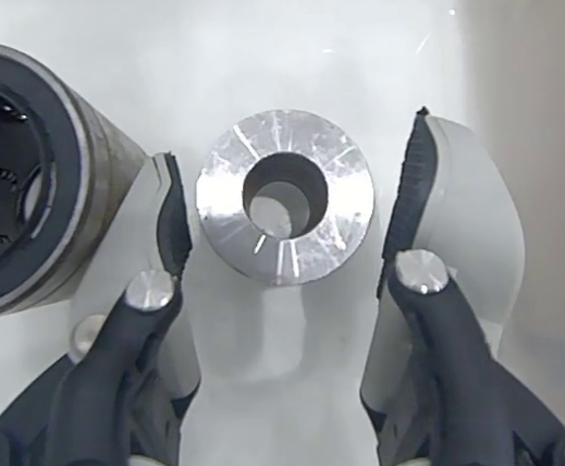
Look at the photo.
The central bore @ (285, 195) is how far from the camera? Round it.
0.12 meters.
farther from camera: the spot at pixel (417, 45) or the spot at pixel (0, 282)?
The spot at pixel (417, 45).
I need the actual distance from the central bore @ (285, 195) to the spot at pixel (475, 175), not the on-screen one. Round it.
0.04 meters.
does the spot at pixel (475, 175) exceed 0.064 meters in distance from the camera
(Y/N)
Y.
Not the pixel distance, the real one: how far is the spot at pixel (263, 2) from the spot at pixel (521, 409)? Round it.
0.14 meters.
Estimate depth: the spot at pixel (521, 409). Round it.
0.08 meters.
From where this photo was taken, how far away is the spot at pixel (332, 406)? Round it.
0.16 meters.
